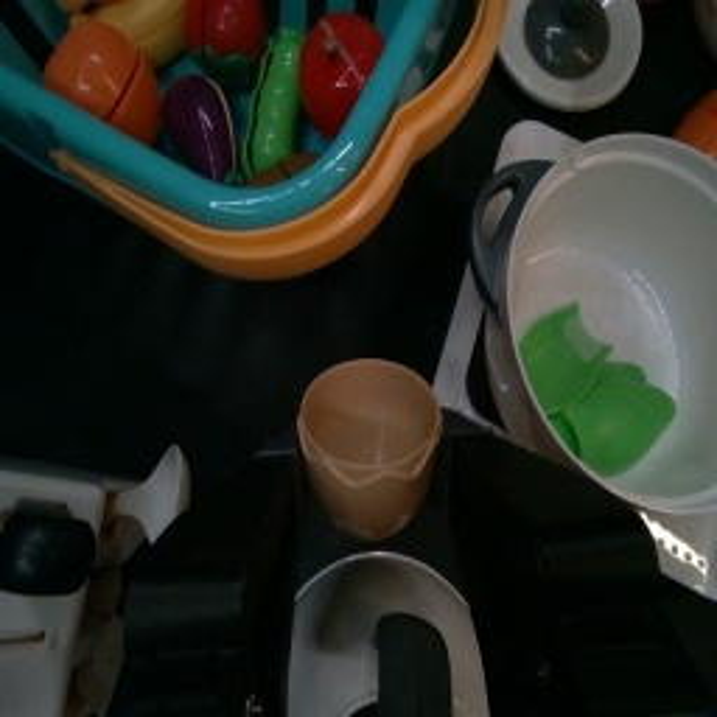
The actual distance between point [432, 362] and point [631, 219] is close to 4 in.
The camera sees point [687, 463] at a depth of 7 in.
For point [368, 189] versus point [432, 362], the deeper object is point [432, 362].
From the viewpoint of this photo, point [275, 390] is 10 in away.
The distance between the camera and point [631, 219] comes out to 8 in.
From the viewpoint of this photo, point [693, 32] is 12 in away.
The depth of point [511, 415] is 7 in.
